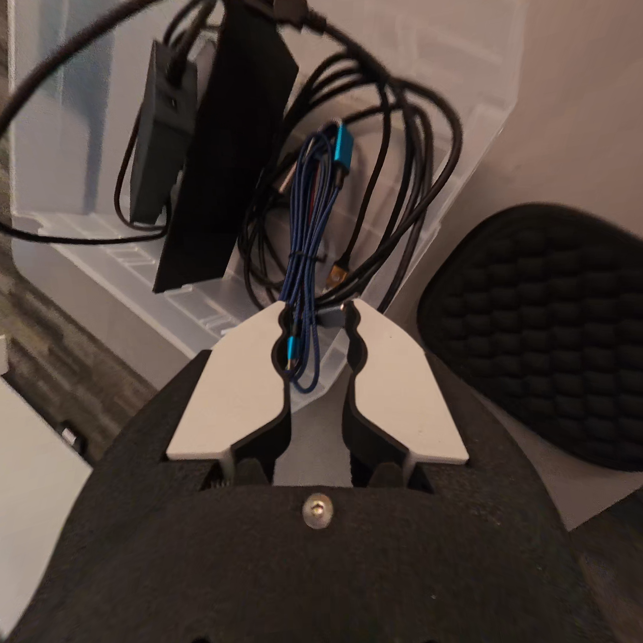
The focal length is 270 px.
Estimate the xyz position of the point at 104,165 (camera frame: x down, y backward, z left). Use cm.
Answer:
(-18.0, -31.2, 25.0)

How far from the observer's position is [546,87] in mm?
160

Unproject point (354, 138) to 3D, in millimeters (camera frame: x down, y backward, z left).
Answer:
(-139, -205, -25)

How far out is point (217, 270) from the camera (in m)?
0.26

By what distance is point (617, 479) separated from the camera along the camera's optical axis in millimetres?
191

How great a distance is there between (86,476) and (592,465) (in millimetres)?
2913

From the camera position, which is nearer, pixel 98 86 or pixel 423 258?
pixel 423 258

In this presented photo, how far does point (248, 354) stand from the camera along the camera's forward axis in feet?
0.30

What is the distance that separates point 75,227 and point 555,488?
1.472ft

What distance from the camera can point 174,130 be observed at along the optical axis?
0.15m

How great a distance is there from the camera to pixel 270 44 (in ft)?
0.56

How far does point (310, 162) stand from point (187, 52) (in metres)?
0.09

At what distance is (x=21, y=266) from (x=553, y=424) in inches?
27.77

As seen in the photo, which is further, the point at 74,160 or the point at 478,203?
the point at 74,160

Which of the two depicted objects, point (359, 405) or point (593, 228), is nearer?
point (359, 405)

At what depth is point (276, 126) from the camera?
0.21 meters

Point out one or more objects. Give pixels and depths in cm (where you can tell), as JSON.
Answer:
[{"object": "clear plastic bin", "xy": [114, 257]}, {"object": "black hub", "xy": [160, 139], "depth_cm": 15.4}, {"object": "gold plug", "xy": [335, 278]}, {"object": "black panel", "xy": [222, 156], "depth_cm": 18.9}]

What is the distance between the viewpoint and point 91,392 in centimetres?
191.6
